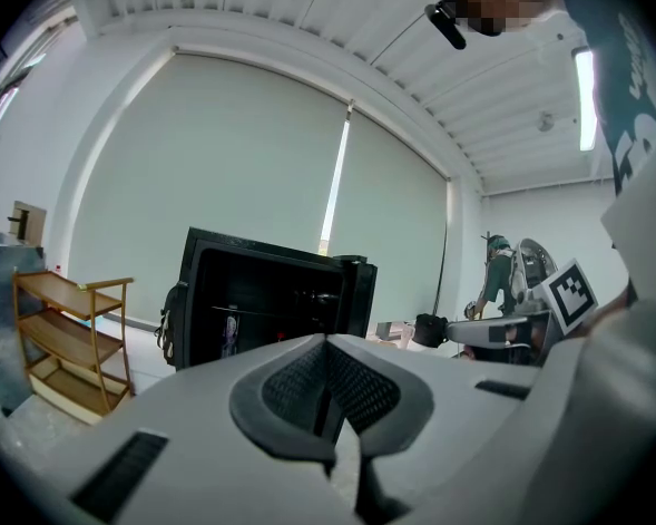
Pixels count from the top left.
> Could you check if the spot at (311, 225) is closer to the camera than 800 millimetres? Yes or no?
no
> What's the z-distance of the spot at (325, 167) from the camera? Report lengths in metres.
1.186 metres
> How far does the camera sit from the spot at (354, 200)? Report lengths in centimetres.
131.3 centimetres
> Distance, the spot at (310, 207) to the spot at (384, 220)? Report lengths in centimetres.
72.6 centimetres
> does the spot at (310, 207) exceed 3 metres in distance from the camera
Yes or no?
no
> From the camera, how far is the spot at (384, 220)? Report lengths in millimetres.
1474 millimetres
